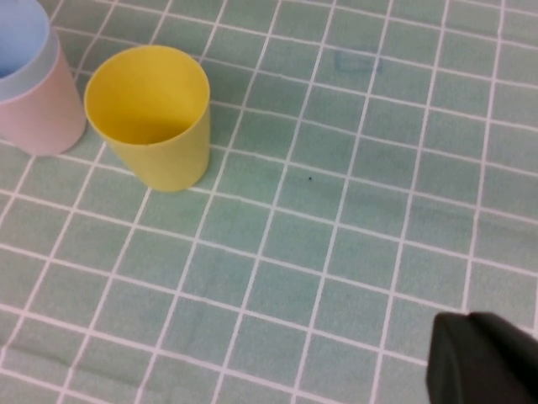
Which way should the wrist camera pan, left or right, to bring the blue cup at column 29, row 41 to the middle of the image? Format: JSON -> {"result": "left"}
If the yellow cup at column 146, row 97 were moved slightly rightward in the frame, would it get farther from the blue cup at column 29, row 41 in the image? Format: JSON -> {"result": "yes"}
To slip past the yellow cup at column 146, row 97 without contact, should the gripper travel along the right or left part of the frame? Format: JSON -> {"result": "right"}
